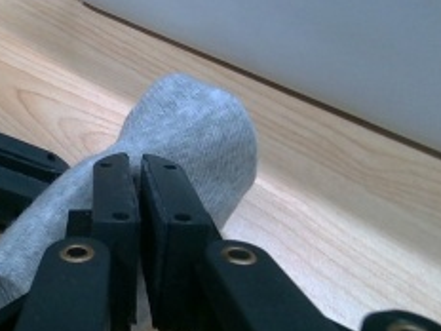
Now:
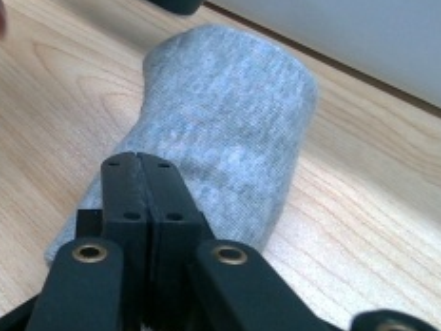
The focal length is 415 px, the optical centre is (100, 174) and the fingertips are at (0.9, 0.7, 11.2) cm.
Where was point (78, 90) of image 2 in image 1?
[61, 132]
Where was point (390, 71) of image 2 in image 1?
[332, 96]
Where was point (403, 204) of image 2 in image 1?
[349, 214]
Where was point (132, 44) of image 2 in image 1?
[105, 85]
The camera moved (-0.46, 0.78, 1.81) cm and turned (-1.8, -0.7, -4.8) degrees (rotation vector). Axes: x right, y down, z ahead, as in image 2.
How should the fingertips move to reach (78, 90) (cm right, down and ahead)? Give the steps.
Same point in image 1: (61, 132)
Lens distortion: small
Corrected for the turn = (61, 132) rotated by (1.8, 0.7, 4.8) degrees = (70, 116)
Shift in y = 116 - 90 = 26 px
Pixels from centre = 116 - 174 = -58 px
Depth = (focal length × move down - pixels from centre × move ahead) / shift = (415 × 0.78 - (-58) × 1.81) / 26 = (323.7 - (-104.98)) / 26 = 428.68 / 26 = 16.5 cm
Right of the camera = (x - centre x) × depth / focal length = (78 - 100) × 16.5 / 415 = -0.9 cm
Down from the camera = (y - centre y) × depth / focal length = (90 - 174) × 16.5 / 415 = -3.3 cm
From the fingertips = (right, down, depth) - fingertips = (-0.9, -3.3, 16.5) - (0.9, 0.7, 11.2) = (-1.8, -4.0, 5.3) cm
Between the fingers? no
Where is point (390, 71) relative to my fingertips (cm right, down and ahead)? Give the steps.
Same point in image 1: (332, 96)
Lens distortion: small
Corrected for the turn = (332, 96) rotated by (1.8, 0.7, 4.8) degrees = (346, 102)
Shift in x = 346 - 390 = -44 px
Pixels from centre = 346 - 100 = 246 px
Depth = (focal length × move right - pixels from centre × move ahead) / shift = (415 × (-0.46) - 246 × 1.81) / (-44) = (-190.9 - 445.26) / (-44) = -636.16 / (-44) = 14.5 cm
Right of the camera ≈ 10.3 cm
Down from the camera ≈ -3.7 cm
From the fingertips = (right, down, depth) - fingertips = (10.3, -3.7, 14.5) - (0.9, 0.7, 11.2) = (9.4, -4.4, 3.3) cm
Between the fingers? no
